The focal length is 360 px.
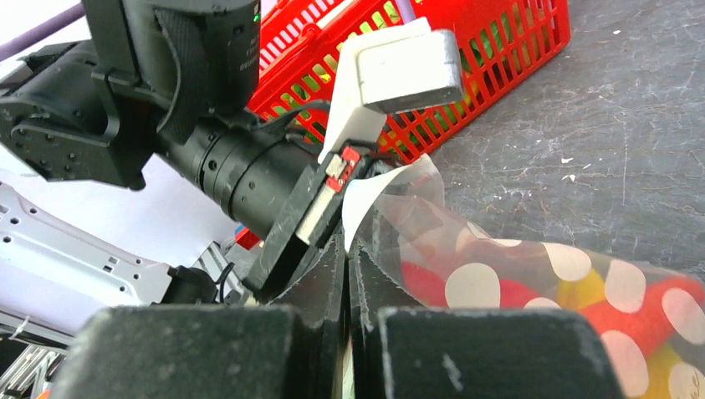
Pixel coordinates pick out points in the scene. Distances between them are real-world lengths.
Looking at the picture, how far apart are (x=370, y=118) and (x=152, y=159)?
25.45 inches

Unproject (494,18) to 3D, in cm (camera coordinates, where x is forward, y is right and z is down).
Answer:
(41.3, 16.3, -20.7)

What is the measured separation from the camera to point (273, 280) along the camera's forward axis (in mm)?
173

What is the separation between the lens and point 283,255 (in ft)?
0.549

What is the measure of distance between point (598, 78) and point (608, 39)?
0.228ft

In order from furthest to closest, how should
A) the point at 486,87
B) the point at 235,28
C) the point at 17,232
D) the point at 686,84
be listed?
the point at 486,87 > the point at 17,232 > the point at 686,84 > the point at 235,28

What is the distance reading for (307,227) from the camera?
0.165m

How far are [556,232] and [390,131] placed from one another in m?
0.226

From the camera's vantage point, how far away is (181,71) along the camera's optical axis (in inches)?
6.07

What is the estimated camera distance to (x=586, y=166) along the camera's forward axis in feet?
1.181

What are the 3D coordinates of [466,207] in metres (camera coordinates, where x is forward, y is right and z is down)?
(0.421, 0.133, 0.010)

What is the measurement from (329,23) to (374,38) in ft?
0.768

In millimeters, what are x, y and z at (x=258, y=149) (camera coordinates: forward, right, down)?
(187, -48, -26)

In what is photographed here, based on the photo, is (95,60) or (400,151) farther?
(400,151)

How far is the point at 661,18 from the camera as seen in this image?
1.355 ft

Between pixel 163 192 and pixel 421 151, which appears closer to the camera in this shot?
pixel 421 151

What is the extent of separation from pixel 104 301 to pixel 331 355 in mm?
468

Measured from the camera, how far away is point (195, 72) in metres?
0.157

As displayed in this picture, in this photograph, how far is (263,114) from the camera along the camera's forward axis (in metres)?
0.393

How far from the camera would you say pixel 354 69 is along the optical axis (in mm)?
152

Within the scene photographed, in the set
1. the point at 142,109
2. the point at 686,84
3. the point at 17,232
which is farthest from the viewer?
the point at 17,232

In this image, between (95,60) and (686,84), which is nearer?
(95,60)

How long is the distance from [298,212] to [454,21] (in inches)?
13.37
